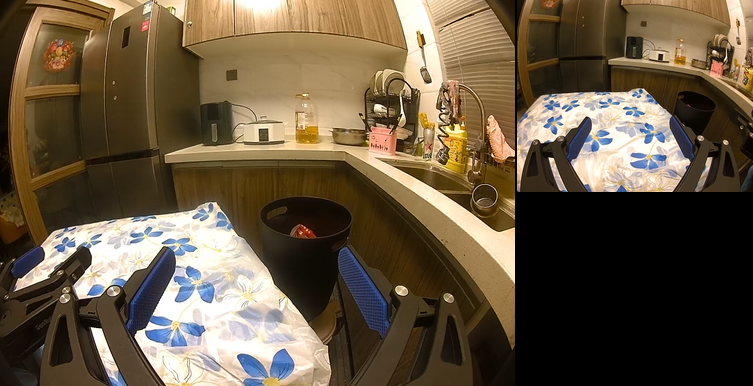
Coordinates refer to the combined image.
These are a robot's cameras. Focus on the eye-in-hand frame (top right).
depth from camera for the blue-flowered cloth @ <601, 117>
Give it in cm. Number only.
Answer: 40
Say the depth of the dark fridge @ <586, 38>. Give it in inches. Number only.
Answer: 33
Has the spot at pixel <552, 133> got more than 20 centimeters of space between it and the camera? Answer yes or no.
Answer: yes
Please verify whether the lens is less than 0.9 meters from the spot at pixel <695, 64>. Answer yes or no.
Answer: no
